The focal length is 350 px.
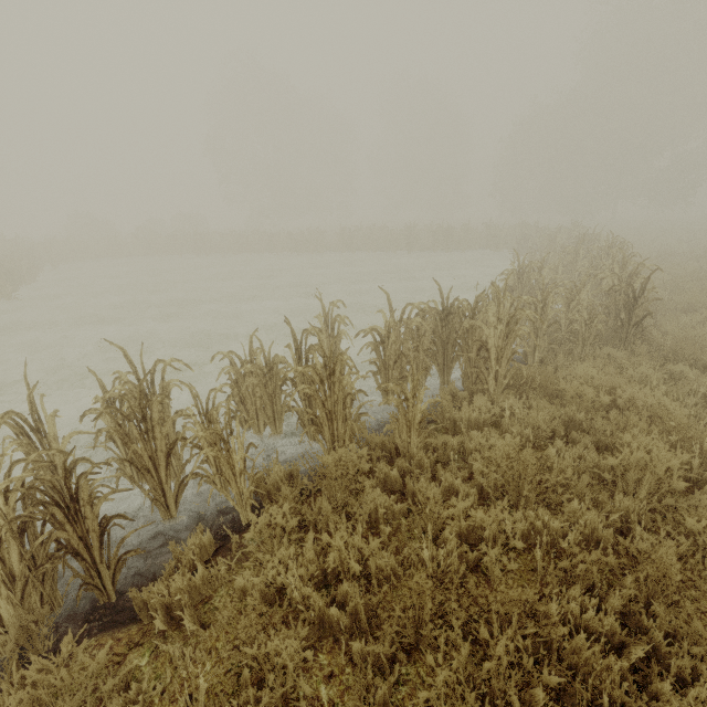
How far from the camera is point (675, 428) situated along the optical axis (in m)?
4.32

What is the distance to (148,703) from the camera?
2506 millimetres

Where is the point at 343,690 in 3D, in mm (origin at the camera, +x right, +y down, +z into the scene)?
(-75, 2415, 2529)

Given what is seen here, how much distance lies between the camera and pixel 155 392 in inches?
170

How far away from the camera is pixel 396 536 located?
3688 mm

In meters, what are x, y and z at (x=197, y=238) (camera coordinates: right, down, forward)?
(-11.70, -8.64, 26.47)

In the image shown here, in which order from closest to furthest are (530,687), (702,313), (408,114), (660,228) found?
(530,687) < (702,313) < (660,228) < (408,114)

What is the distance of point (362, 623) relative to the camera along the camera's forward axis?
2.85m

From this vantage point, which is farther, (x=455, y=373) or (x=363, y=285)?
(x=363, y=285)

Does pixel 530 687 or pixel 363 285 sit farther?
pixel 363 285

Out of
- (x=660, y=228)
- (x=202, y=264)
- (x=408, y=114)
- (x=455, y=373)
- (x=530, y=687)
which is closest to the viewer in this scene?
(x=530, y=687)

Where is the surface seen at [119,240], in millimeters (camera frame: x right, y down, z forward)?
(-18506, -8969, 28000)

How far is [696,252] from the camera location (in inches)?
669

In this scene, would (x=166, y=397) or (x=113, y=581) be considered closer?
(x=113, y=581)

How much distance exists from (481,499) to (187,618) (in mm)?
3083

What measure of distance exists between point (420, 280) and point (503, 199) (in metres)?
27.0

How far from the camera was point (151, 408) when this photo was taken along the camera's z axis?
3867 mm

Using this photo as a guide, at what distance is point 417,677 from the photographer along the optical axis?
2584 mm
